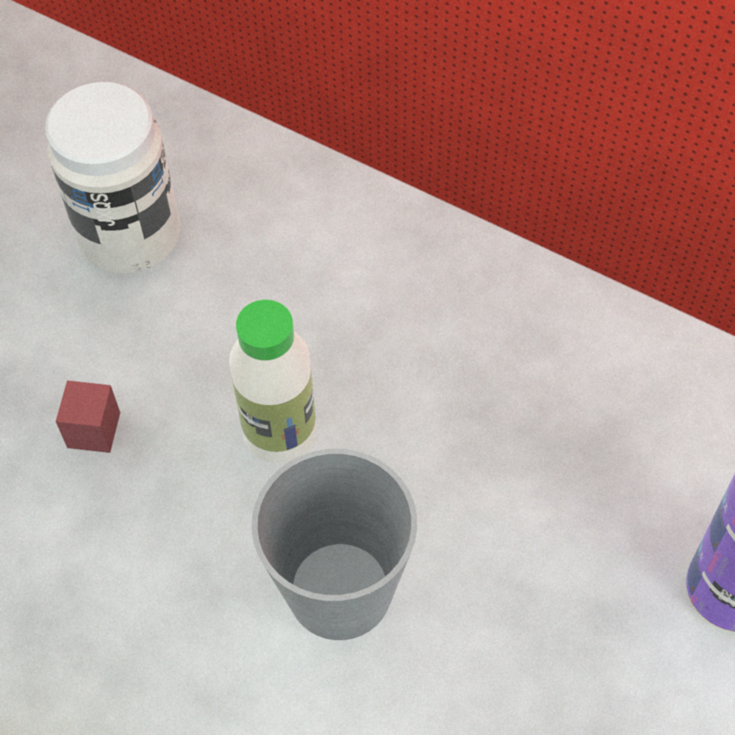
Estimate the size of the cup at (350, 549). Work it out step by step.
Physical size ≈ 9.6 cm
Edges: (294, 459), (387, 610)
Size in the image = sqrt((387 - 294)^2 + (610 - 459)^2) = 177 px
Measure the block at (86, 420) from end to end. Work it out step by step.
Physical size ≈ 4.1 cm
Edges: (84, 449), (91, 383)
Size in the image = sqrt((91 - 84)^2 + (449 - 383)^2) = 66 px
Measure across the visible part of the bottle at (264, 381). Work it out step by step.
Physical size ≈ 4.3 cm
Edges: (233, 385), (311, 377)
Size in the image = sqrt((311 - 233)^2 + (385 - 377)^2) = 78 px
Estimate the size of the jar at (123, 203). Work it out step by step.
Physical size ≈ 12.3 cm
Edges: (84, 84), (145, 268)
Size in the image = sqrt((145 - 84)^2 + (268 - 84)^2) = 194 px
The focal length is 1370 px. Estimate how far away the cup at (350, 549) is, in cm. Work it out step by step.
Depth = focal length * physical size / size in the image = 1370 * 9.6 / 177 = 74.3 cm
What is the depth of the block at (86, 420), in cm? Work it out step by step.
Depth = focal length * physical size / size in the image = 1370 * 4.1 / 66 = 85.1 cm
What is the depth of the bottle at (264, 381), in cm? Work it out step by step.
Depth = focal length * physical size / size in the image = 1370 * 4.3 / 78 = 75.5 cm
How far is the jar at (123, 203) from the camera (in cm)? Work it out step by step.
Depth = focal length * physical size / size in the image = 1370 * 12.3 / 194 = 86.9 cm
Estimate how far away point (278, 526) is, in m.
0.72
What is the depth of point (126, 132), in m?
0.79
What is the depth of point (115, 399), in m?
0.81
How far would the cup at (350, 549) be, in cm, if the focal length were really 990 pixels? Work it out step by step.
Depth = focal length * physical size / size in the image = 990 * 9.6 / 177 = 53.7 cm
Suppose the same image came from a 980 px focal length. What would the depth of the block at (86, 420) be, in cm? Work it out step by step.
Depth = focal length * physical size / size in the image = 980 * 4.1 / 66 = 60.9 cm
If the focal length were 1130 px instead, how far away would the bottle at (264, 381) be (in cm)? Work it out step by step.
Depth = focal length * physical size / size in the image = 1130 * 4.3 / 78 = 62.3 cm
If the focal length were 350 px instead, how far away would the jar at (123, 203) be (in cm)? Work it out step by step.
Depth = focal length * physical size / size in the image = 350 * 12.3 / 194 = 22.2 cm
